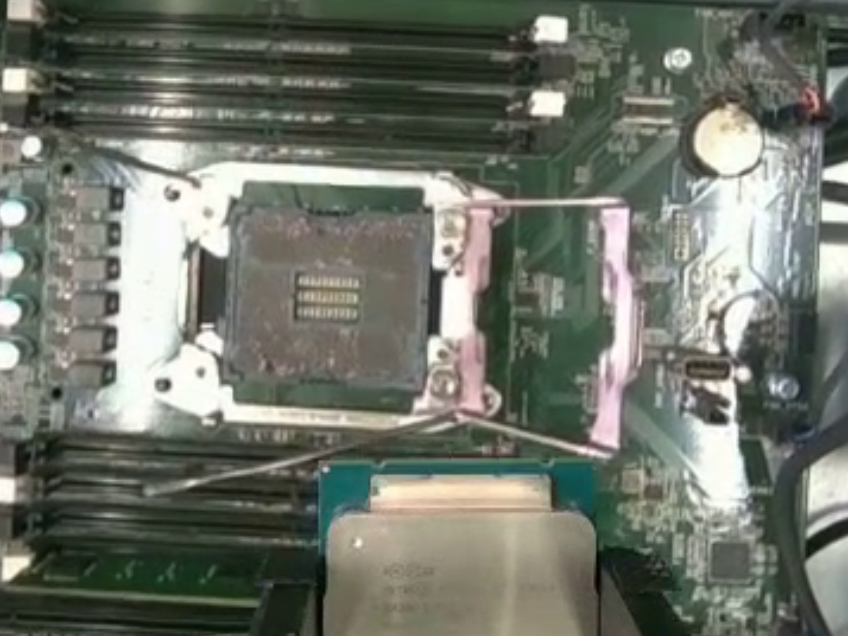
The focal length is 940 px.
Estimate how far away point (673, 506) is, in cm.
27.8
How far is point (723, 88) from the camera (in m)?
0.280
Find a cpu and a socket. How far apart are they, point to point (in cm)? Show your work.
Cpu: at (459, 613), depth: about 14.4 cm
Socket: at (328, 304), depth: about 27.6 cm
Gap across the image: about 4.8 cm
Depth gap = 27.6 - 14.4 = 13.2 cm
Straight-line distance = sqrt(gap across the image^2 + depth gap^2) = sqrt(4.8^2 + 13.2^2) = 14.0 cm
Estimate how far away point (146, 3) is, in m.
0.282
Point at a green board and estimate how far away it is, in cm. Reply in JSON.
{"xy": [644, 117], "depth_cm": 28.0}
